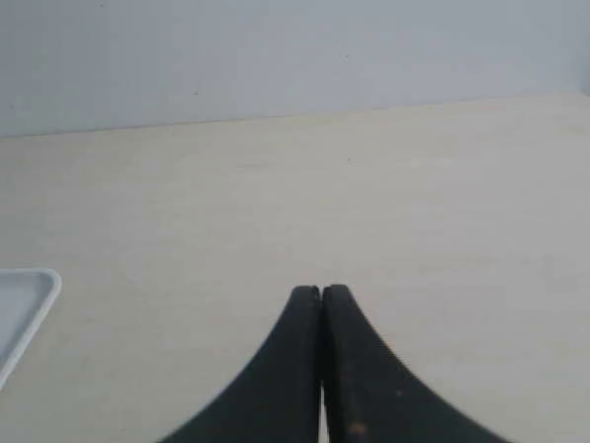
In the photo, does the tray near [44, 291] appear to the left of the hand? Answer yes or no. Yes.
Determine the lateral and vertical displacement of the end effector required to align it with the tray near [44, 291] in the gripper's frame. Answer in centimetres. left by 22.0, down by 14.9
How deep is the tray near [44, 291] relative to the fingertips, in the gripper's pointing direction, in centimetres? 24.9
